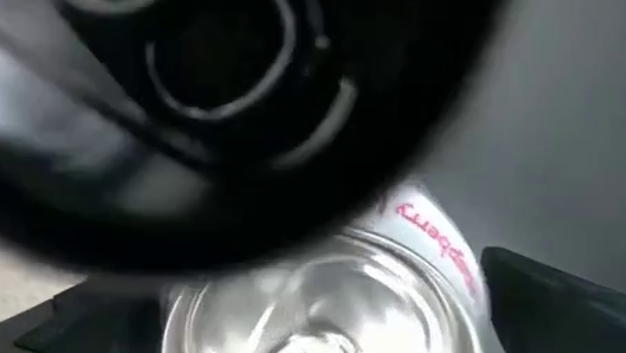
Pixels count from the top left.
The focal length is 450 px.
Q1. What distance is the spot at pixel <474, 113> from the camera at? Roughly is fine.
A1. 0.20 m, roughly.

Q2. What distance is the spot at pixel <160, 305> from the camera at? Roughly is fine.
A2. 0.09 m, roughly.

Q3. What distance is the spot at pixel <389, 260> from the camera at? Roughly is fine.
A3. 0.10 m, roughly.

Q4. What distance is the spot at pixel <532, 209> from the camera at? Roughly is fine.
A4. 0.21 m, roughly.

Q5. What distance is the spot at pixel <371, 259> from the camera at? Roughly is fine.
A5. 0.10 m, roughly.

